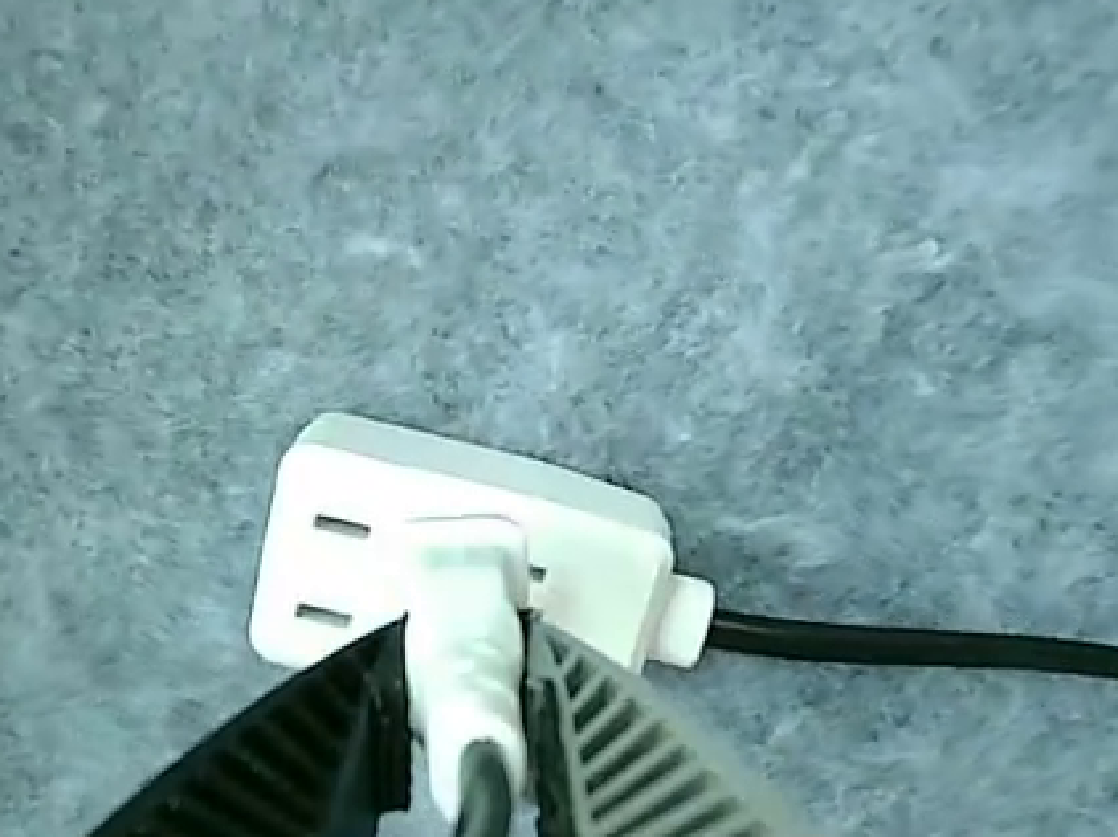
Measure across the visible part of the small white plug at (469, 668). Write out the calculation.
True size: about 1.2 cm
Opposite edges: (406, 671), (522, 666)
Size in the image = sqrt((522 - 406)^2 + (671 - 666)^2) = 116 px
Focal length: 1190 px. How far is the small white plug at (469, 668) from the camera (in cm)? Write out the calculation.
Depth = focal length * true size / size in the image = 1190 * 1.2 / 116 = 12.3 cm
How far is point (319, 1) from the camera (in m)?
0.14
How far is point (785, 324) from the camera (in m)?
0.15
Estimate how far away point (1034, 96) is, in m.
0.14
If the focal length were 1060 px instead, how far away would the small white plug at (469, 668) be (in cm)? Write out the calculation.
Depth = focal length * true size / size in the image = 1060 * 1.2 / 116 = 11.0 cm
